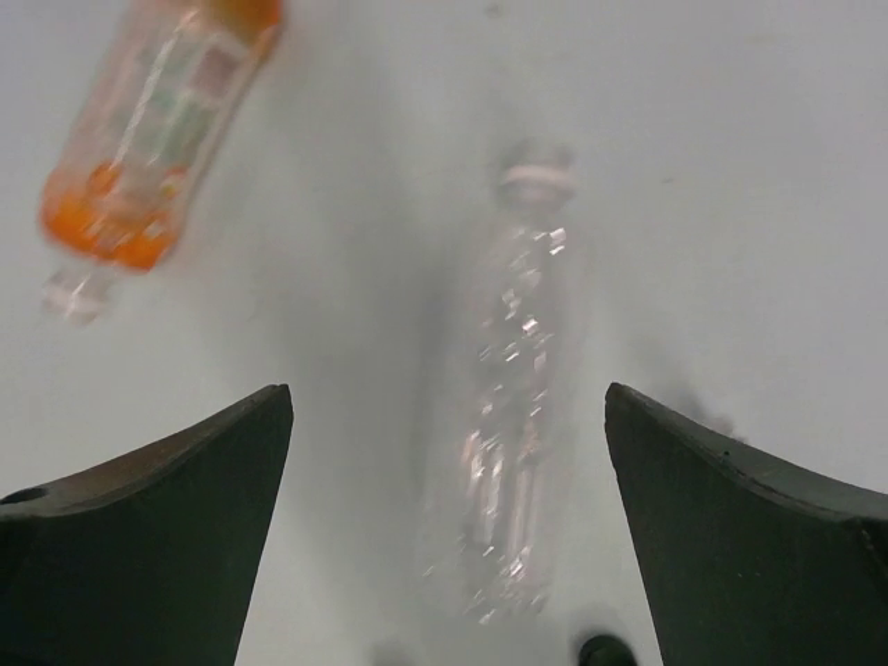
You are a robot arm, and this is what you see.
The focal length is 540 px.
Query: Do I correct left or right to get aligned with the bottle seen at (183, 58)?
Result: left
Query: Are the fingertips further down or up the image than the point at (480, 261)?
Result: The fingertips are further down in the image.
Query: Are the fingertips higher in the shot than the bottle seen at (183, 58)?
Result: No.
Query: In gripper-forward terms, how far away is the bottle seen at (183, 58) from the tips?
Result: 19 cm ahead.
